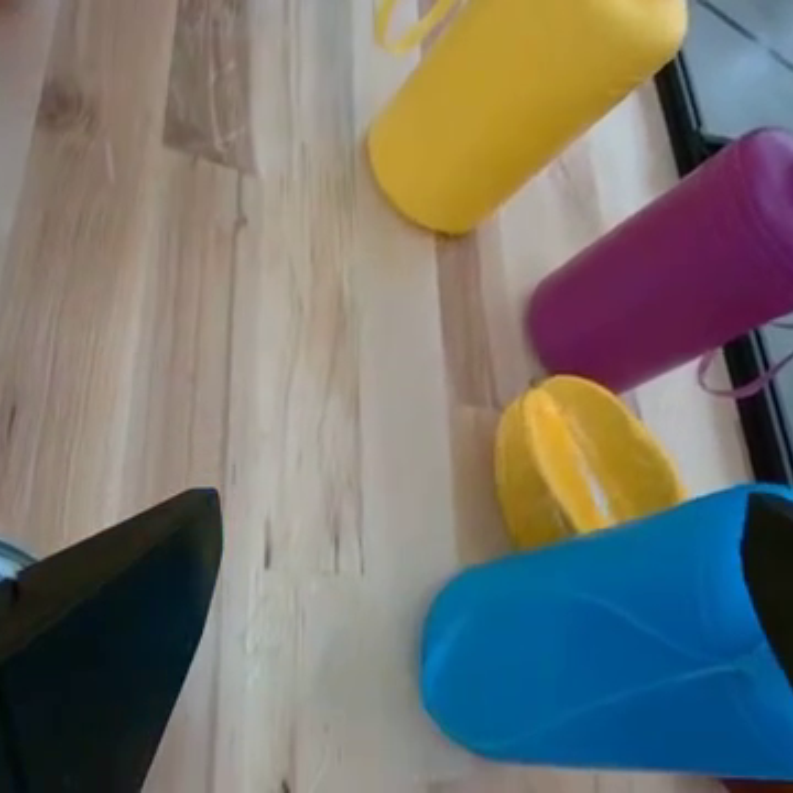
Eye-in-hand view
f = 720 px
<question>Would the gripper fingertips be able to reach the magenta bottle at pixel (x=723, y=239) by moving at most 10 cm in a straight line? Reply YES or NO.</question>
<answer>NO</answer>
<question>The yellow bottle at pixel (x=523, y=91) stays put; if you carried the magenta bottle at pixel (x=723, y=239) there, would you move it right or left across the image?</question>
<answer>left</answer>
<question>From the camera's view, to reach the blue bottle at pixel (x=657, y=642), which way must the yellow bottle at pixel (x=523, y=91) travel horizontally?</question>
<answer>right</answer>
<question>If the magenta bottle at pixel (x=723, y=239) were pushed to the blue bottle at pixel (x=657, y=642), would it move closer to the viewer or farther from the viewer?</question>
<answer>closer</answer>
